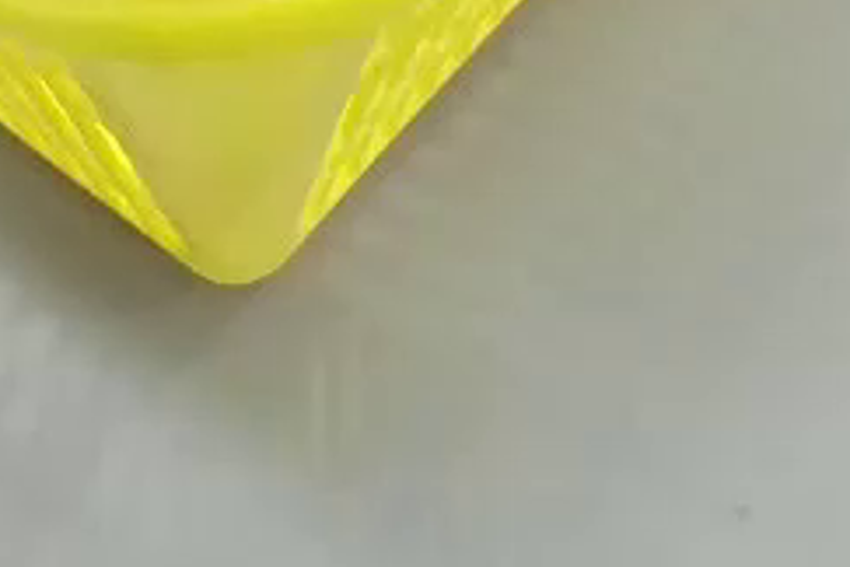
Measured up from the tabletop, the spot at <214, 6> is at 7.3in.
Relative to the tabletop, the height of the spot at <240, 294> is 0.0in.
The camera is 10.0in above the tabletop.
